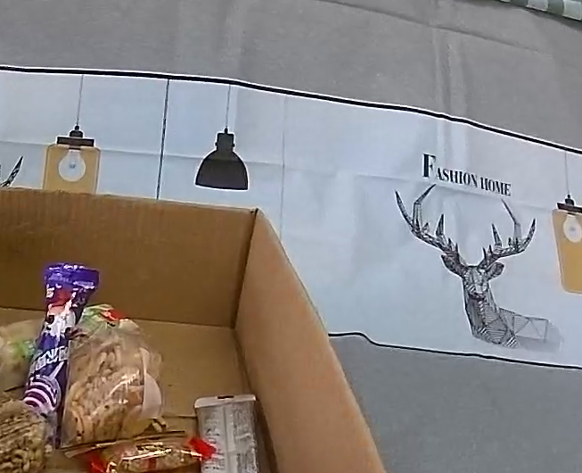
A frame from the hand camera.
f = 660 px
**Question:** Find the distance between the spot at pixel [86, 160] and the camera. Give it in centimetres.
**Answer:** From the viewpoint of this photo, the spot at pixel [86, 160] is 71.1 cm away.

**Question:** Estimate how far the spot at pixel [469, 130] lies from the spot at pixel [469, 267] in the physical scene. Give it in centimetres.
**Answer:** The estimated distance from the spot at pixel [469, 130] to the spot at pixel [469, 267] is 17.3 cm.

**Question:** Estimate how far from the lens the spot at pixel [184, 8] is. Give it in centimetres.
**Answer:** From the viewpoint of this photo, the spot at pixel [184, 8] is 73.5 cm away.

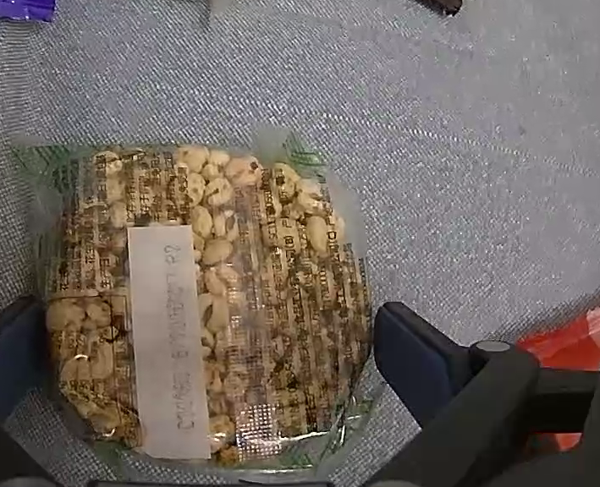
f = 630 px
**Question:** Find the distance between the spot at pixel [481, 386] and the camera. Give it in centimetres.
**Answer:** From the viewpoint of this photo, the spot at pixel [481, 386] is 9.0 cm away.

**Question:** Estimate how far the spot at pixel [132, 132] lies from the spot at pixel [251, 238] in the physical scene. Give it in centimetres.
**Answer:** The estimated distance from the spot at pixel [132, 132] to the spot at pixel [251, 238] is 6.4 cm.

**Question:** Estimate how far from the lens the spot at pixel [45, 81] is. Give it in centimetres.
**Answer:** From the viewpoint of this photo, the spot at pixel [45, 81] is 17.0 cm away.

